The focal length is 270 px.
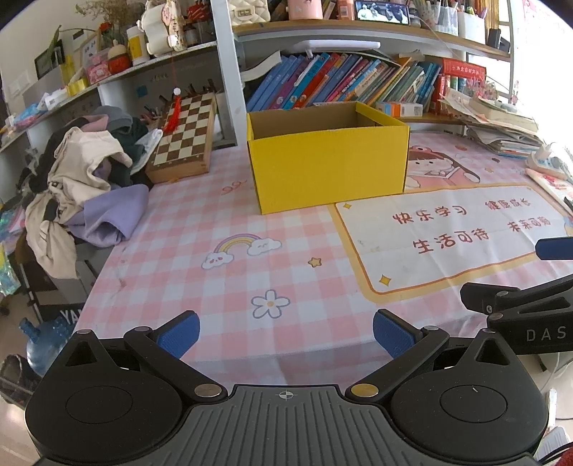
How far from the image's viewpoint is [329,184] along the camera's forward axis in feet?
1.25

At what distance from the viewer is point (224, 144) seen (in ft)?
2.43

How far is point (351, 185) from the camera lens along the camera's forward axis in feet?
1.27

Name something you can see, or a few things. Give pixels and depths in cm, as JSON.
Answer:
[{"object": "yellow box", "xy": [328, 169], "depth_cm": 36.5}, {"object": "pink checked tabletop", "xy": [215, 229], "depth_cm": 38.6}, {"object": "chessboard", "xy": [183, 140], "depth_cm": 55.3}]

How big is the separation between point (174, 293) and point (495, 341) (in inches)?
12.24

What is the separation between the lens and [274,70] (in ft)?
2.07

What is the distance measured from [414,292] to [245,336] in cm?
18.0

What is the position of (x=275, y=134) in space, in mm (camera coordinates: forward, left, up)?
(521, 26, 233)

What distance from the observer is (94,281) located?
39.21 inches

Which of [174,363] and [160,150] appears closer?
[174,363]

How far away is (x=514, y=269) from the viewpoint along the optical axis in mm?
257

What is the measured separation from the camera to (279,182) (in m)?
0.37

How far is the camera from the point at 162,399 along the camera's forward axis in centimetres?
5.1

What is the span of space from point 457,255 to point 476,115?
0.52 m

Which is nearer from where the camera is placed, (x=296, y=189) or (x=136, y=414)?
(x=136, y=414)

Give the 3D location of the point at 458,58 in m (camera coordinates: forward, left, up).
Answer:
(0.728, -0.709, 0.783)

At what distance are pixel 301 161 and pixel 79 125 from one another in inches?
23.92
